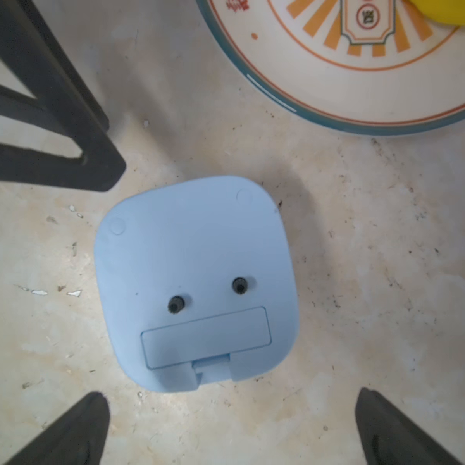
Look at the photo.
Prompt: How far forward of the tool tip is the plate at (371, 70), along the tool axis? Tell me briefly.
Response: Around 102 millimetres to go.

Prompt: What move in the plane perpendicular to the gripper's axis makes the tool tip face the plate at (371, 70) head-on? Answer in a sentence.
Response: Slide 72 millimetres right and 105 millimetres up.

